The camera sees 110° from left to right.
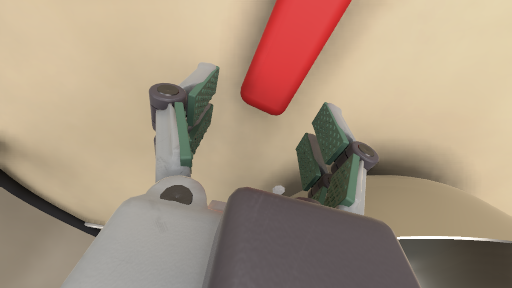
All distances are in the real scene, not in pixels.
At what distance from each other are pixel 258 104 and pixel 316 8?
7.5 centimetres

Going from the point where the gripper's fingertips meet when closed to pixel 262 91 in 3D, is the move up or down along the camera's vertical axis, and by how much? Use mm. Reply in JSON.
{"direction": "up", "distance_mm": 26}

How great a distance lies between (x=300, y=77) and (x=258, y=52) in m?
0.037

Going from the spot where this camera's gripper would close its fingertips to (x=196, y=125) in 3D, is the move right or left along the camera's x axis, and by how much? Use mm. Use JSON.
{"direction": "left", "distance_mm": 44}

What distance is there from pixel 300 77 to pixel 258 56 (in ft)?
0.117

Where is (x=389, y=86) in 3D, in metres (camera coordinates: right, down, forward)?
(0.134, -0.058, 0.182)

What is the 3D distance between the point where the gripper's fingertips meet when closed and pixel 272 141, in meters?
0.108

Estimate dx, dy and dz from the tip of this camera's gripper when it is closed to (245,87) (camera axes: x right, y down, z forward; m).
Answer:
(-0.013, -0.030, 0.014)

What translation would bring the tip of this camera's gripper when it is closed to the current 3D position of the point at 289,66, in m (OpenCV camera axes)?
(0.020, -0.041, 0.000)

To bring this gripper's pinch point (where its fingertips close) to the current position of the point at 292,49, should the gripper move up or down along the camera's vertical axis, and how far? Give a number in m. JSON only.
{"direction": "up", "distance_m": 0.051}

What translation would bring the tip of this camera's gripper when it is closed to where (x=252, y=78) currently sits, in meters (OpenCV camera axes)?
(-0.007, -0.036, 0.008)

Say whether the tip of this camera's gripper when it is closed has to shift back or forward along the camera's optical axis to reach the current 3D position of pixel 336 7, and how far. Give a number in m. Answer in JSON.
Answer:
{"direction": "back", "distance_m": 0.022}

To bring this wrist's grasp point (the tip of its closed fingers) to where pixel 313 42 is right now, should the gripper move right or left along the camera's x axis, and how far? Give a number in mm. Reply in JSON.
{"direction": "right", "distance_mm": 35}

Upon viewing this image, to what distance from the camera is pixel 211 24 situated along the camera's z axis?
160mm

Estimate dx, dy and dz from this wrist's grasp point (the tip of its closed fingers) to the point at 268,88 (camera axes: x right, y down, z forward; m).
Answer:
(0.005, -0.028, 0.010)

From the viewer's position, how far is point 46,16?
166 mm

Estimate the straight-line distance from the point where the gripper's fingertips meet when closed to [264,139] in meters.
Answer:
0.106

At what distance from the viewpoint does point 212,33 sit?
16.4cm

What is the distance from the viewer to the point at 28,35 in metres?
0.178

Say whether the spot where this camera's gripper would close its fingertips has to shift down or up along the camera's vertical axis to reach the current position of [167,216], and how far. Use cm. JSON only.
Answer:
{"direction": "down", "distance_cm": 3.3}
